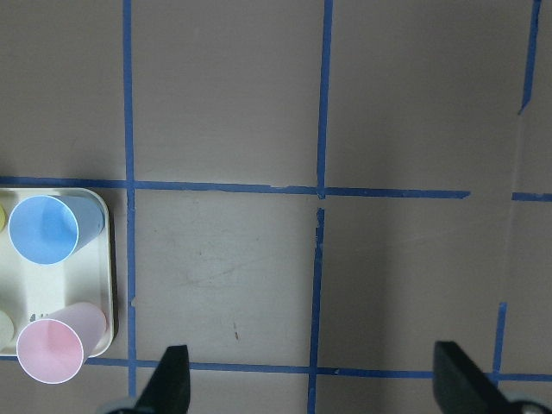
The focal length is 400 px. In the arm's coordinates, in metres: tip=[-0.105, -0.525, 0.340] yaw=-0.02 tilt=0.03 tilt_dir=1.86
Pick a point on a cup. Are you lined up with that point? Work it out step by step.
Cup: pixel (56, 344)
Spot straight below the gripper: (293, 231)
Gap right in the image ≈ -0.286 m
Gap up in the image ≈ -0.123 m
Image right, in the arm's axes = (cos(yaw), sin(yaw)) = (cos(-0.02), sin(-0.02)) = (1.000, -0.020)
Image up, in the arm's axes = (-sin(yaw), cos(yaw)) = (0.020, 1.000)
Move = gap right * image right + gap up * image up = -0.286 * (1.000, -0.020) + (-0.123) * (0.020, 1.000) = (-0.288, -0.117) m
Goal = tip + move = (-0.105, -0.525) + (-0.288, -0.117) = (-0.393, -0.642) m
Distance to move = sqrt((-0.288)^2 + (-0.117)^2) = 0.311 m
Lined up (within 0.02 m)? 0.311 >= 0.02, so no
